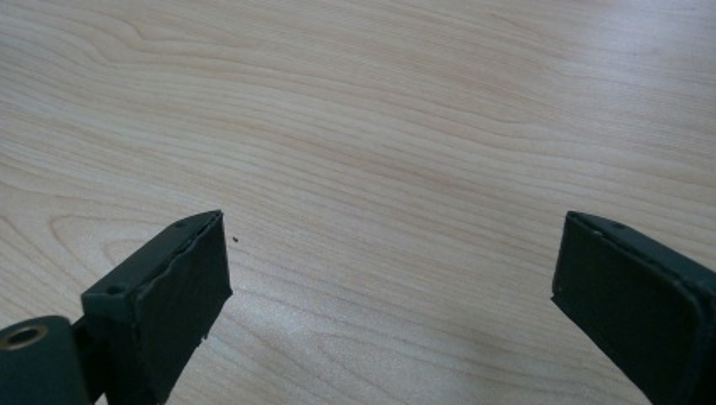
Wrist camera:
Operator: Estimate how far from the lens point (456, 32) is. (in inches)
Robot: That's 8.7 in.
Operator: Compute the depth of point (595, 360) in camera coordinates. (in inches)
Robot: The camera is 4.6 in from point (595, 360).
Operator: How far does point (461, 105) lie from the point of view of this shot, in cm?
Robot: Approximately 18.4 cm.
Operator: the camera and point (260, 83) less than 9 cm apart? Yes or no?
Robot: No
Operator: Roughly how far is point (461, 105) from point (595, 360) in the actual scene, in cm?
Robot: About 12.2 cm.
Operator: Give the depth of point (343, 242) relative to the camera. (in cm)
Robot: 13.9 cm, roughly.
